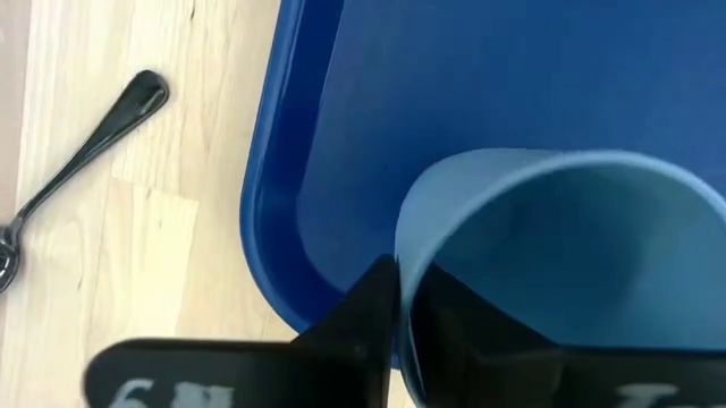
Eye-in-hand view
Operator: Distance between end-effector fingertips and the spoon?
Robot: 154 mm
